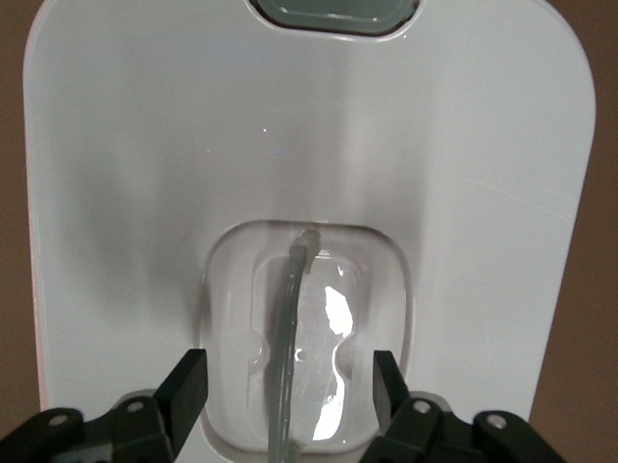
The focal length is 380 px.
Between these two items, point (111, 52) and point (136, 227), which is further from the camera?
point (136, 227)

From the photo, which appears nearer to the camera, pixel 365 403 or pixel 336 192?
pixel 336 192

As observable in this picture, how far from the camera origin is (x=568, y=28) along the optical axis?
0.530ft

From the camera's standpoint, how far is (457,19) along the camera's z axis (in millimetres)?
160

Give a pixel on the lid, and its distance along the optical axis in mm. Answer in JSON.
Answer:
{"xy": [124, 191], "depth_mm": 175}

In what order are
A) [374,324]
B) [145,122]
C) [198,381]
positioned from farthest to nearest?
[374,324], [145,122], [198,381]

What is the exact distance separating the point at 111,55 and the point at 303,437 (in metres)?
0.206

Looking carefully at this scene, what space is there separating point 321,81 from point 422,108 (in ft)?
0.151

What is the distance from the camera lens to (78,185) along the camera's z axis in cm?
17.4

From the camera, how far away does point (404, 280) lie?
187 mm

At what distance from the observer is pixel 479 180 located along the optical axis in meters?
0.176

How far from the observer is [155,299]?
0.187m

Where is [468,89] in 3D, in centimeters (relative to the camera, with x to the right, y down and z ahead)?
(7.0, -6.2, 16.6)

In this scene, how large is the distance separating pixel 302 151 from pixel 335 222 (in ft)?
0.119

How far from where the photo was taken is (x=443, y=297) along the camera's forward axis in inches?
7.43

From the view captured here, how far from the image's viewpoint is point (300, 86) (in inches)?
6.48

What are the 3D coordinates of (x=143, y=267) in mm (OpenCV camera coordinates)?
(-80, 17, 184)

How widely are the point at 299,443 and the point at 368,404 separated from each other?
0.142 ft
